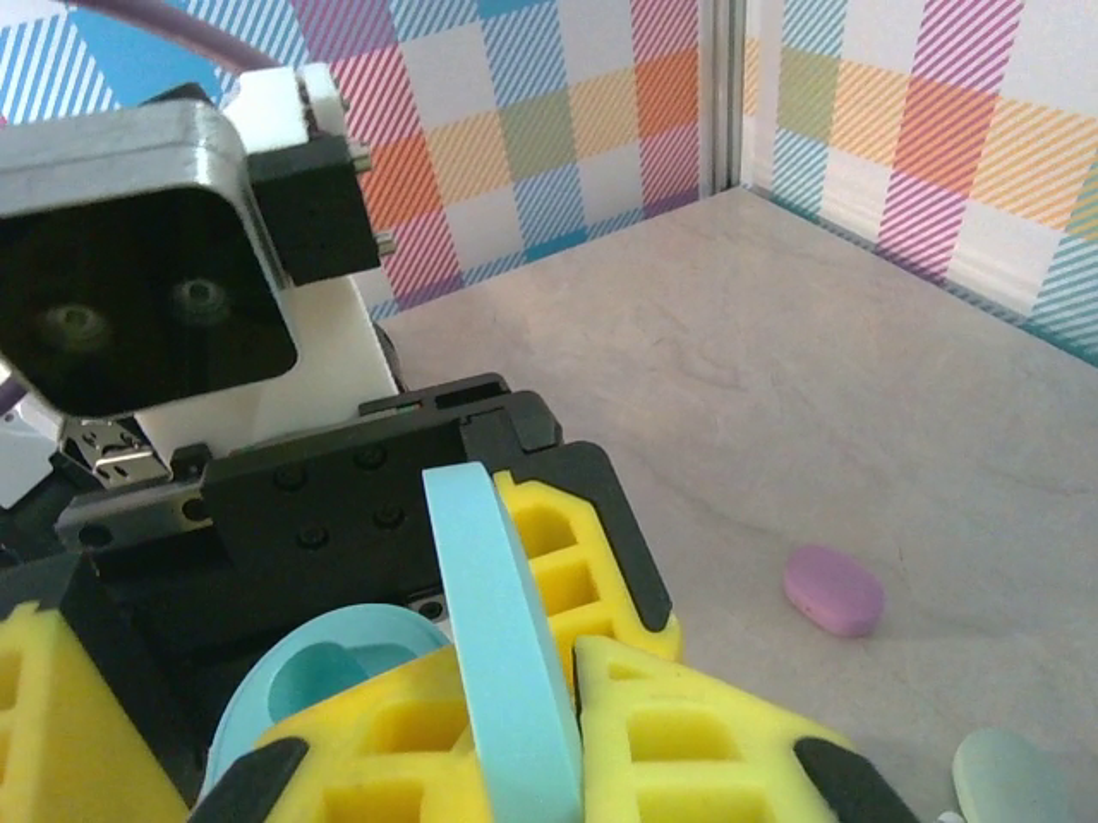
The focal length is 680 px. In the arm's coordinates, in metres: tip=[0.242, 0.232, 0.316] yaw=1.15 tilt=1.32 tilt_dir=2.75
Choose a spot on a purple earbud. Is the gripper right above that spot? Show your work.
Purple earbud: pixel (838, 588)
Going straight down, the gripper lands at: (551, 668)
Error right in the picture ≈ 0.141 m
Error up in the picture ≈ 0.188 m
Picture right, in the arm's axes = (cos(yaw), sin(yaw)) = (cos(1.15), sin(1.15)) = (0.408, 0.913)
Picture up, in the arm's axes = (-sin(yaw), cos(yaw)) = (-0.913, 0.408)
Move = error right * picture right + error up * picture up = 0.141 * (0.408, 0.913) + 0.188 * (-0.913, 0.408) = (-0.114, 0.205) m
New position = tip + move = (0.242, 0.232) + (-0.114, 0.205) = (0.128, 0.437) m
Distance to move = sqrt((-0.114)^2 + 0.205^2) = 0.235 m
Lined up (within 0.02 m)? 0.235 >= 0.02, so no
